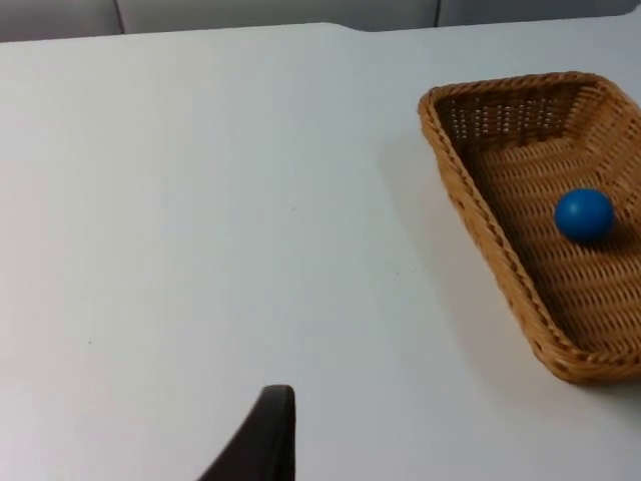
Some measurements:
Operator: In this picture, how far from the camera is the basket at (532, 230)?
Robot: 52.7 cm
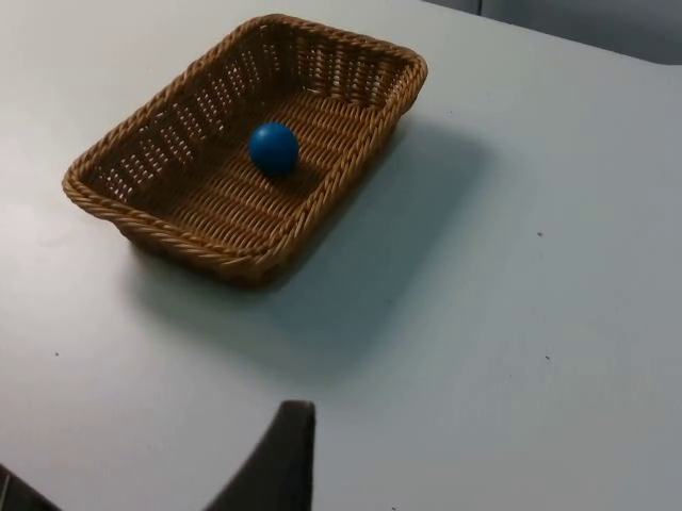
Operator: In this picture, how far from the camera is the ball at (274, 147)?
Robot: 54.9 cm
